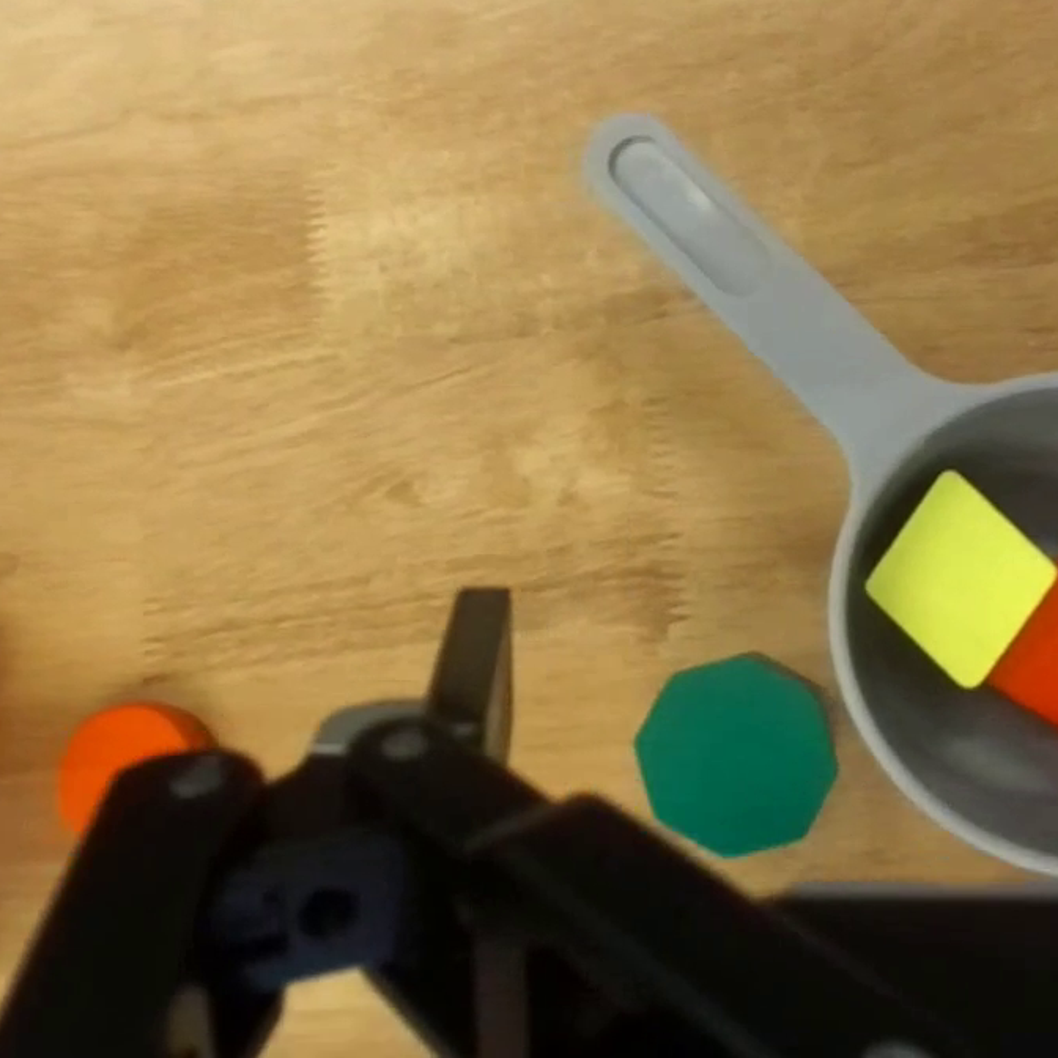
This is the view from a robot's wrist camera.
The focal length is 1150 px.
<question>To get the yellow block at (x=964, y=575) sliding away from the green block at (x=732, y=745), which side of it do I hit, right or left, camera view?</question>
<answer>Left</answer>
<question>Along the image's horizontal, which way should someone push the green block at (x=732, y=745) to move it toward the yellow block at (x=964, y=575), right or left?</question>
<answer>Right</answer>
